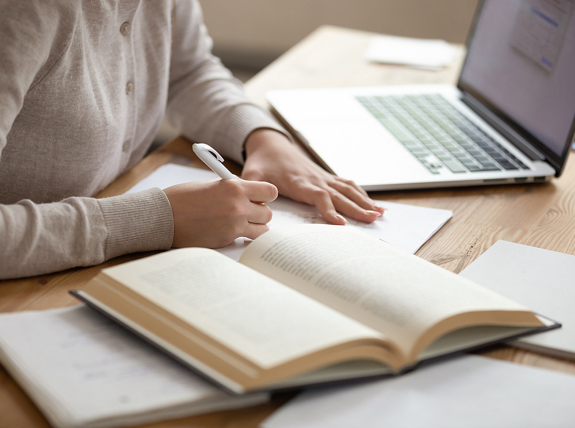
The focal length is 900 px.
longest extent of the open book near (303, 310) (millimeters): 361
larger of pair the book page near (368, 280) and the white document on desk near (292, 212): white document on desk
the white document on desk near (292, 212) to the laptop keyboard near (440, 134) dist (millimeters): 256
